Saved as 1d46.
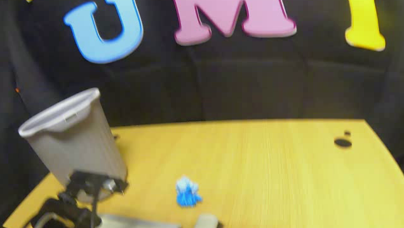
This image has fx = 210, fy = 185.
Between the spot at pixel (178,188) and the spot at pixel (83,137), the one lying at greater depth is the spot at pixel (178,188).
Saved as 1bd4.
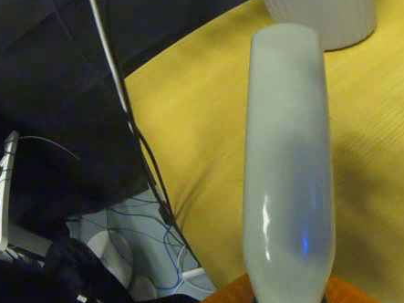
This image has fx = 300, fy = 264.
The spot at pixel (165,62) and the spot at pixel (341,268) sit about 59 cm from each other.
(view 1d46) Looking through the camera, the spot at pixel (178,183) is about 42 cm away.
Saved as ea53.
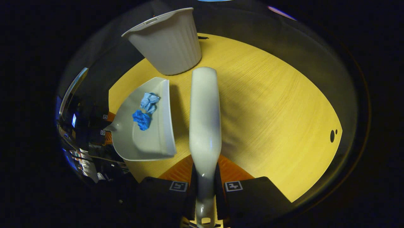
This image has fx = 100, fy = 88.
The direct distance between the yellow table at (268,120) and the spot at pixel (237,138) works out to 8 cm.
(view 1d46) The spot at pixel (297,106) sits 58 cm from the camera.
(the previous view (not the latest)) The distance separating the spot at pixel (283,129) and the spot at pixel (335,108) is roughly 28 cm.
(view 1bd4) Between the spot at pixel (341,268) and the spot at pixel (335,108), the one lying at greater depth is the spot at pixel (335,108).
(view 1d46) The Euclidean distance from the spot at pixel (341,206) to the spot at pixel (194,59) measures 56 cm.
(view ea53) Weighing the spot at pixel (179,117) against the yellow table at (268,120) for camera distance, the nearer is the yellow table at (268,120).
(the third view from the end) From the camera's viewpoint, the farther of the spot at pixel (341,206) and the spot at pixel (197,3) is the spot at pixel (197,3).
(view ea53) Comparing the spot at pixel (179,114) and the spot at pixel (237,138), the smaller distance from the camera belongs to the spot at pixel (237,138).
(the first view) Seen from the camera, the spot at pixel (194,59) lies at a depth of 58 cm.
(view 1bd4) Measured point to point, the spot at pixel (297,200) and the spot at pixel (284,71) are 6 cm apart.
